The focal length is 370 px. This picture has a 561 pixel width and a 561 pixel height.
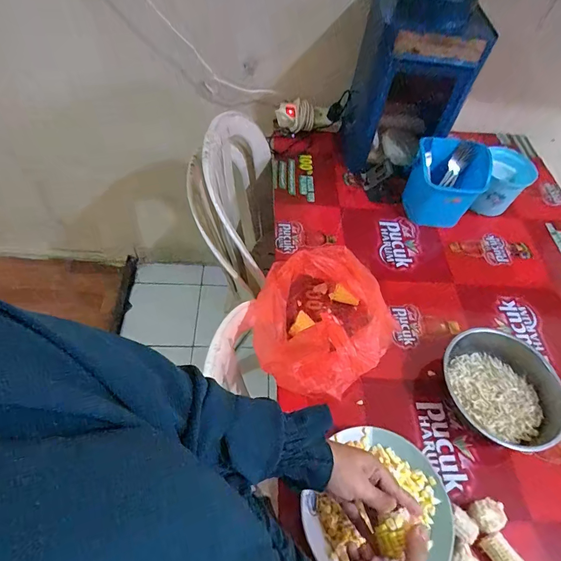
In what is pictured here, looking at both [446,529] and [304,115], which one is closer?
[446,529]

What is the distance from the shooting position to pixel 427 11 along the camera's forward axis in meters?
0.734

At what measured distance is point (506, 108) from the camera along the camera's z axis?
130.9 centimetres

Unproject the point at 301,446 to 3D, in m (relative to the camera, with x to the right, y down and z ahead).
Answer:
(0.024, 0.184, 0.409)

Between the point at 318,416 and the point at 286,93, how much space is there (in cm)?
96.5

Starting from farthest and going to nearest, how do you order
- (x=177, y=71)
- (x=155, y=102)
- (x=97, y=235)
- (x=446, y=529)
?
(x=97, y=235)
(x=155, y=102)
(x=177, y=71)
(x=446, y=529)

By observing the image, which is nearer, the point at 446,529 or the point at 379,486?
the point at 379,486

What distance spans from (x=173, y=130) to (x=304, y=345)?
1.020 metres

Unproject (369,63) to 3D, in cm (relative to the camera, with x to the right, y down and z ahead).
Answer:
(21.3, -52.1, 88.3)

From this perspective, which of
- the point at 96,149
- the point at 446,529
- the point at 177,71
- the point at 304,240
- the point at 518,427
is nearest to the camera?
the point at 446,529

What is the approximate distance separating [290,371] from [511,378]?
42.5cm

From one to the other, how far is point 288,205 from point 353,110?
325 mm

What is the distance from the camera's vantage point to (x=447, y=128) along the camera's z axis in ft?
2.941

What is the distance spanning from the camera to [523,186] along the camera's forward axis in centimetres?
85.5

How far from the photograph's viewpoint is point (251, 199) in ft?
3.570

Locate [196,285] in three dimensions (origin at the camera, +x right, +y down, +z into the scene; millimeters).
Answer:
(-367, 24, 1606)

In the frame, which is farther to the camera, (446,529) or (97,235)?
(97,235)

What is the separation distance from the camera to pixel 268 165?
100.0 cm

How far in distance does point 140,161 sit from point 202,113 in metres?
0.388

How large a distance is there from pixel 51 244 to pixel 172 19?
112.6cm

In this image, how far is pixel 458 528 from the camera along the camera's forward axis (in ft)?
1.705

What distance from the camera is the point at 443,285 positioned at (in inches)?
31.80

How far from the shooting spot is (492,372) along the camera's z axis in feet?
2.175
